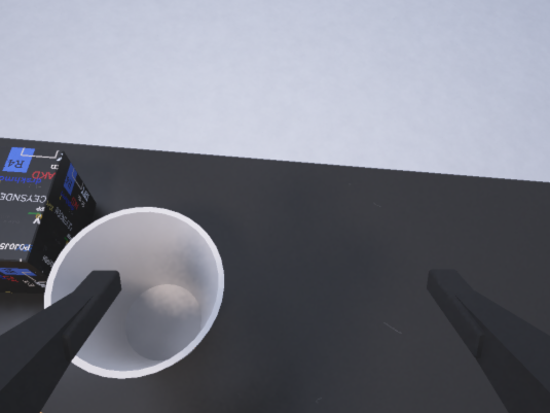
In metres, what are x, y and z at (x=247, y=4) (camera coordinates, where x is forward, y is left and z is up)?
(1.822, 0.136, 0.981)

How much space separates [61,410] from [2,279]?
0.316 feet

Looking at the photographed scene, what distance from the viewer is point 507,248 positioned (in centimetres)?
36.5

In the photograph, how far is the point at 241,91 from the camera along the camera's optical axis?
5.164 feet

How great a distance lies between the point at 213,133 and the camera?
4.796ft

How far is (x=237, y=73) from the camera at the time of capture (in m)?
1.61

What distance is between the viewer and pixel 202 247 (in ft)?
0.74

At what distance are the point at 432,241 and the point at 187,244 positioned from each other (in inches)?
9.24

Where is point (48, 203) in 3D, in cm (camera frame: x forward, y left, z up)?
(24.6, 14.5, 0.2)

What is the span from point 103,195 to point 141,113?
4.034 ft

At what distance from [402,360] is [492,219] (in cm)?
17.4

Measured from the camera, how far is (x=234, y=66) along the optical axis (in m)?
1.63

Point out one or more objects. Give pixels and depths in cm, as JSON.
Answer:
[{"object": "cup", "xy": [152, 289], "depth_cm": 30.2}, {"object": "box", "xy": [12, 215], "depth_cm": 23.6}]

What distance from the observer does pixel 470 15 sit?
6.628 ft

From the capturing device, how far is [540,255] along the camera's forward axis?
36.6 cm
